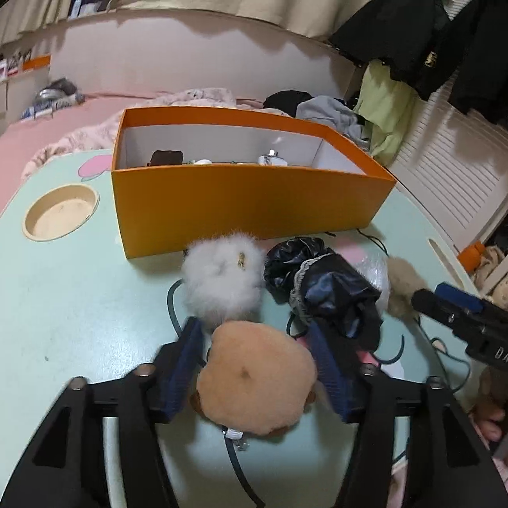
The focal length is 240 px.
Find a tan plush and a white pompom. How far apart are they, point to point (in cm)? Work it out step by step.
Tan plush: pixel (256, 379), depth ≈ 8.5 cm
White pompom: pixel (223, 274), depth ≈ 12.6 cm
Gap across the image ≈ 4.2 cm
Depth gap = 12.6 - 8.5 = 4.1 cm
Straight-line distance = √(gap across the image² + depth gap²) = √(4.2² + 4.1²) = 5.9 cm
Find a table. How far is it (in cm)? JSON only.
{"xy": [61, 297], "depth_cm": 11.4}
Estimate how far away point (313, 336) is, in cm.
10.6
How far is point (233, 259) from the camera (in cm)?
13.3
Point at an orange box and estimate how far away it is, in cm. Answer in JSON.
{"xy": [244, 203], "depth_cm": 15.8}
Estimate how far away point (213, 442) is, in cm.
9.0
